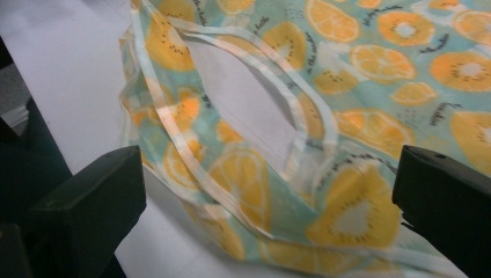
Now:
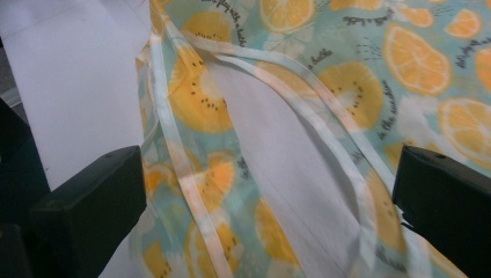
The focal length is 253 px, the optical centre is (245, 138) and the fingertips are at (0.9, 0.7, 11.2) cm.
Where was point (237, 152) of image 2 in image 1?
[201, 90]
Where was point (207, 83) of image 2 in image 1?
[174, 36]
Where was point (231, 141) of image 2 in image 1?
[194, 79]
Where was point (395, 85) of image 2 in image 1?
[315, 34]
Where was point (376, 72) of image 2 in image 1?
[300, 26]
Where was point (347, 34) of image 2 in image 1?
[278, 3]
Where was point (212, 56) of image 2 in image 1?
[181, 33]
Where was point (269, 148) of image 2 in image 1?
[227, 90]
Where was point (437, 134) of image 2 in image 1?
[346, 64]
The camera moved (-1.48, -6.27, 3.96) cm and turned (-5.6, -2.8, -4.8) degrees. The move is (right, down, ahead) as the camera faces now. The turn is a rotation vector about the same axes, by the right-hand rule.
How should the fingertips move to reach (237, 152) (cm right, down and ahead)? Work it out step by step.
Match in image 1: (201, 90)
Lens distortion: small
Without the rotation = (201, 90) rotated by (5.6, 2.8, 4.8) degrees = (218, 61)
Shift in y = 61 - 152 = -91 px
Pixels from centre = 61 - 138 = -77 px
Depth = (focal length · move down - pixels from centre · move ahead) / shift = (253 · (-6.27) - (-77) · 3.96) / (-91) = (-1586.31 - (-304.92)) / (-91) = -1281.39 / (-91) = 14.1 cm
Right of the camera = (x - centre x) · depth / focal length = (237 - 245) · 14.1 / 253 = -0.4 cm
Down from the camera = (y - centre y) · depth / focal length = (152 - 138) · 14.1 / 253 = 0.8 cm
From the fingertips = (right, down, depth) - fingertips = (-0.4, 0.8, 14.1) - (0.9, 0.7, 11.2) = (-1.3, 0.1, 2.9) cm
Is that point where the fingertips would close? no
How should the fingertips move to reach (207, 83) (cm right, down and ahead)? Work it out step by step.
Match in image 1: (174, 36)
Lens distortion: small
Without the rotation = (174, 36) rotated by (5.6, 2.8, 4.8) degrees = (194, 2)
Shift in y = 2 - 83 = -81 px
Pixels from centre = 2 - 138 = -136 px
Depth = (focal length · move down - pixels from centre · move ahead) / shift = (253 · (-6.27) - (-136) · 3.96) / (-81) = (-1586.31 - (-538.56)) / (-81) = -1047.75 / (-81) = 12.9 cm
Right of the camera = (x - centre x) · depth / focal length = (207 - 245) · 12.9 / 253 = -1.9 cm
Down from the camera = (y - centre y) · depth / focal length = (83 - 138) · 12.9 / 253 = -2.8 cm
From the fingertips = (right, down, depth) - fingertips = (-1.9, -2.8, 12.9) - (0.9, 0.7, 11.2) = (-2.8, -3.5, 1.7) cm
Is that point where the fingertips would close? no
